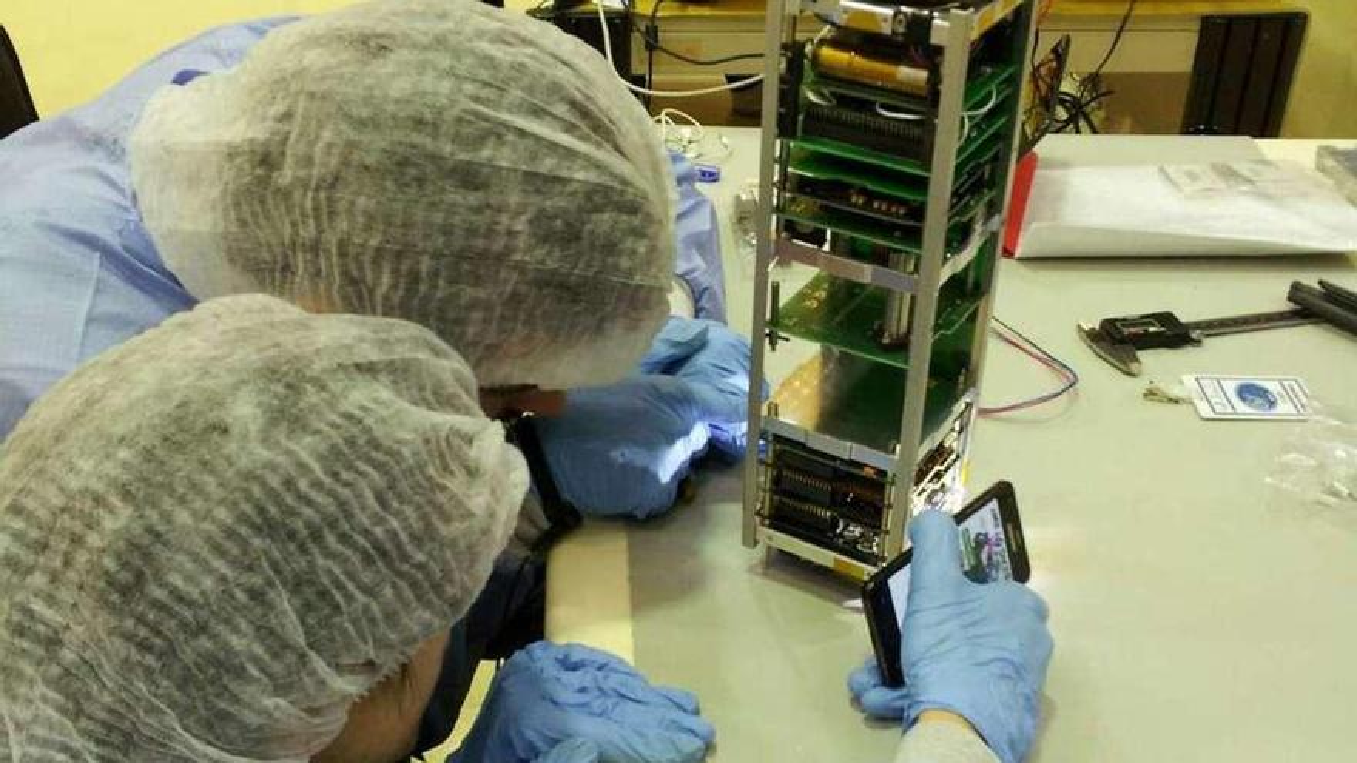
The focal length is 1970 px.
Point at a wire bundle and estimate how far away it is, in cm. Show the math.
Pixel: (1037, 356)
Edges: (998, 316), (1049, 401)
Apparent size = √((1049 − 998)² + (401 − 316)²) = 99 px
True size ≈ 6.6 cm
Distance = focal length × true size ÷ apparent size = 1970 × 6.6 ÷ 99 = 131.3 cm
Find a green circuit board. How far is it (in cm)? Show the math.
Pixel: (862, 319)
Edges: (774, 310), (969, 332)
Apparent size = √((969 − 774)² + (332 − 310)²) = 196 px
True size ≈ 10.8 cm
Distance = focal length × true size ÷ apparent size = 1970 × 10.8 ÷ 196 = 108.6 cm
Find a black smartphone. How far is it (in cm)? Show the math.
Pixel: (976, 564)
Edges: (872, 635), (1016, 510)
Apparent size = √((1016 − 872)² + (635 − 510)²) = 191 px
True size ≈ 10.5 cm
Distance = focal length × true size ÷ apparent size = 1970 × 10.5 ÷ 191 = 108.3 cm
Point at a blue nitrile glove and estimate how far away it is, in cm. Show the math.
Pixel: (651, 423)
Edges: (562, 495), (748, 344)
Apparent size = √((748 − 562)² + (495 − 344)²) = 240 px
True size ≈ 14.4 cm
Distance = focal length × true size ÷ apparent size = 1970 × 14.4 ÷ 240 = 118.2 cm
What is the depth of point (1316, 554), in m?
1.14
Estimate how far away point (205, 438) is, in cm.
85.5
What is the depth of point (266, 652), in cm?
86.4
